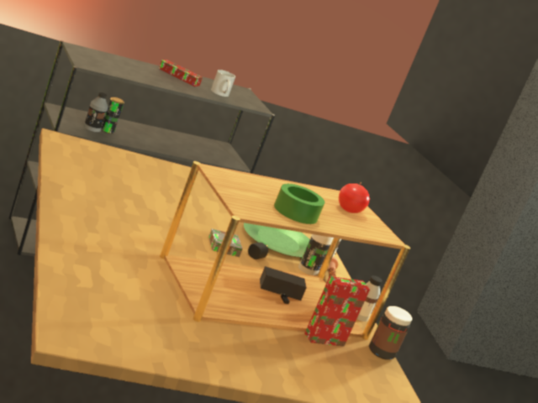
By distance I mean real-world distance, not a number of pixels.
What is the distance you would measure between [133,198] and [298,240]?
49.0 centimetres

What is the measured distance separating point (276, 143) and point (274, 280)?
389.6cm

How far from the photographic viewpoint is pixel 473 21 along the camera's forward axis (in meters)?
6.998

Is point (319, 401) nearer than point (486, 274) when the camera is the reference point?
Yes

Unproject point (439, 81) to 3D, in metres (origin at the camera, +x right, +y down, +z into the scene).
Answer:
(1.307, -0.926, 7.249)

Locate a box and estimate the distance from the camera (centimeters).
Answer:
(336, 311), 216.9 centimeters

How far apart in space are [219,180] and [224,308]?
29.4 centimetres

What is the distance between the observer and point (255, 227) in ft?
8.796

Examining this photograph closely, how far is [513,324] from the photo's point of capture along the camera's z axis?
163.50 inches

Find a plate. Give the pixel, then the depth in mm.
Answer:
(279, 239), 2671 mm

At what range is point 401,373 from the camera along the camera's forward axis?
7.255 ft

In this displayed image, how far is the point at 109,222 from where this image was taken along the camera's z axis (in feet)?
7.818

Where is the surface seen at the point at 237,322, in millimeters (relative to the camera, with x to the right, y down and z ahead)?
(-71, 275, 2141)

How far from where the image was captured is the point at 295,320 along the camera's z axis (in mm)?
2243

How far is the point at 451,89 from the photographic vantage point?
709.1 cm

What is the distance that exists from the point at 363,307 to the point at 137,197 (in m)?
0.694

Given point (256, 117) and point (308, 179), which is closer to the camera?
point (308, 179)

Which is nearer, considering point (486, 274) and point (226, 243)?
point (226, 243)

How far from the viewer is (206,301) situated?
206.9 cm
